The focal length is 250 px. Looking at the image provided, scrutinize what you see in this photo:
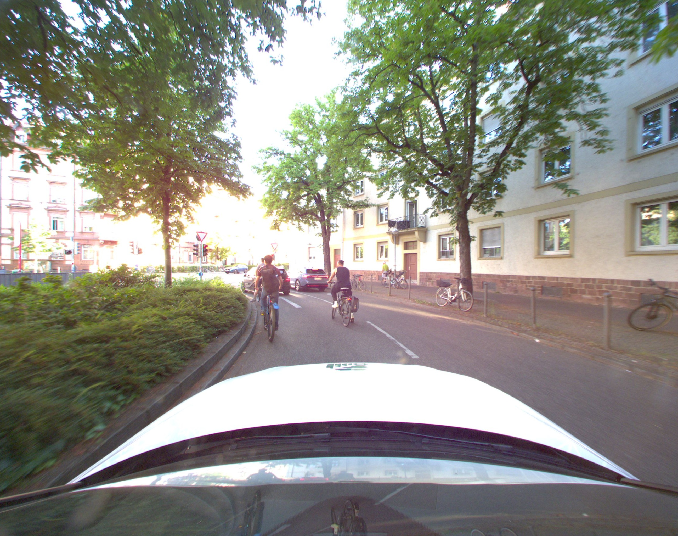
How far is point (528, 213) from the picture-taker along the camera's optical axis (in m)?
11.5

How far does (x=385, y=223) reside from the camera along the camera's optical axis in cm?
2092

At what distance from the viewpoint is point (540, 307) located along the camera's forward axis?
866 cm

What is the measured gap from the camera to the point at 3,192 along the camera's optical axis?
31213 mm

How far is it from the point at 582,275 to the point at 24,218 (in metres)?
54.7

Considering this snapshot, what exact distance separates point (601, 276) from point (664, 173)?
3.38 meters

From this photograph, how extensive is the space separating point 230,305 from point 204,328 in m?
1.98

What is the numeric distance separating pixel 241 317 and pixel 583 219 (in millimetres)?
12274

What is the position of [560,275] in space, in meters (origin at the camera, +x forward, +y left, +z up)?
(10.19, -8.71, -0.36)

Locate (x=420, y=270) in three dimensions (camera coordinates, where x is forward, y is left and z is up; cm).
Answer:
(1801, -544, -27)

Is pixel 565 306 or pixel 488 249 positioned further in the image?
pixel 488 249

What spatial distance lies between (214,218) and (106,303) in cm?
5433

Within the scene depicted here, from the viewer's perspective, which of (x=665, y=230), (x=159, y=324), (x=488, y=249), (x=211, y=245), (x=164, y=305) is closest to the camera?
(x=159, y=324)

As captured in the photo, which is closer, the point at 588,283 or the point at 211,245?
the point at 588,283

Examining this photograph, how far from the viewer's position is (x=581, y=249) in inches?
375

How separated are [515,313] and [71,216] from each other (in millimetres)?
49589

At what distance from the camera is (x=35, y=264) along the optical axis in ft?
105

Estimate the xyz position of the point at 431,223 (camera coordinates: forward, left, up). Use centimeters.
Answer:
(1707, -595, 288)

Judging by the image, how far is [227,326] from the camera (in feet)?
17.1

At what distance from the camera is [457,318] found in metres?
7.63

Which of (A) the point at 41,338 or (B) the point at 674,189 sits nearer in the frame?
(A) the point at 41,338

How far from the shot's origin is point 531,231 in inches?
447

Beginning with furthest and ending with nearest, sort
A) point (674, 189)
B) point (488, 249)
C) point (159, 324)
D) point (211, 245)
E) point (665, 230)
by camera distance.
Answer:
point (211, 245), point (488, 249), point (665, 230), point (674, 189), point (159, 324)
